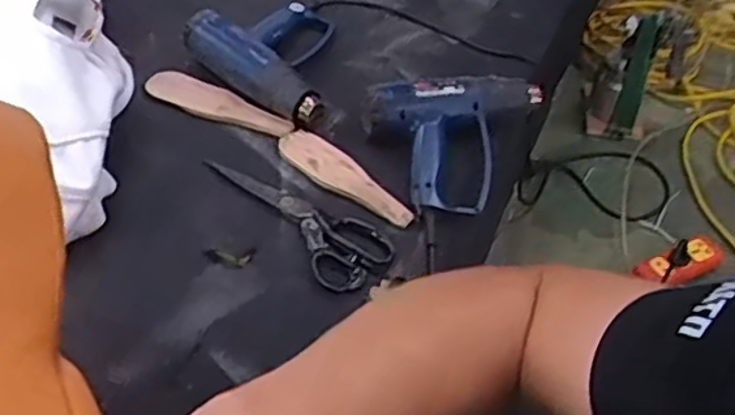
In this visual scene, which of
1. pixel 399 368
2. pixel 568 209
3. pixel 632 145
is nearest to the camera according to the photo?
pixel 399 368

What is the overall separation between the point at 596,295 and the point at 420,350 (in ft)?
0.336

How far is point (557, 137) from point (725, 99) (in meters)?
0.333

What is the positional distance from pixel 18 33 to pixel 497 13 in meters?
0.653

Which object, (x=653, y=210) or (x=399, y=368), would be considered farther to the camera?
(x=653, y=210)

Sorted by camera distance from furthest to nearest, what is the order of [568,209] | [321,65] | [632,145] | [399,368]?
[632,145] → [568,209] → [321,65] → [399,368]

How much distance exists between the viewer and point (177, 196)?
3.068ft

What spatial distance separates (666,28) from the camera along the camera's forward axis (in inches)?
50.92

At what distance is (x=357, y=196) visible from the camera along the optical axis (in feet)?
3.059

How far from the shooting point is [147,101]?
106.6 cm

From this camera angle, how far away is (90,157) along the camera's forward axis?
86.8 cm

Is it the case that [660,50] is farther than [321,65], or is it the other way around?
[660,50]

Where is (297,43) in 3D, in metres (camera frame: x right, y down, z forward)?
(-0.098, -0.231, 1.089)

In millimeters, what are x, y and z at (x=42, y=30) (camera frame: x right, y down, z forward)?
(-394, -214, 937)

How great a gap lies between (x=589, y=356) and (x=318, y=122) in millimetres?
663

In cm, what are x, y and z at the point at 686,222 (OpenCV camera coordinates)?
(55.8, 2.6, 135.3)

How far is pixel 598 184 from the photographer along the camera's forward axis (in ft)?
4.355

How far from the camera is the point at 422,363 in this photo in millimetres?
376

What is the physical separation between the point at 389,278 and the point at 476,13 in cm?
48.8

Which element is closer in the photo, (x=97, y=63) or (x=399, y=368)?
(x=399, y=368)

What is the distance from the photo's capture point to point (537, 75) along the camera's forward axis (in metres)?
1.303

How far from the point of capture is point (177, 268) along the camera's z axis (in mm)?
873

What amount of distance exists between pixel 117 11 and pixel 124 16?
0.053 ft
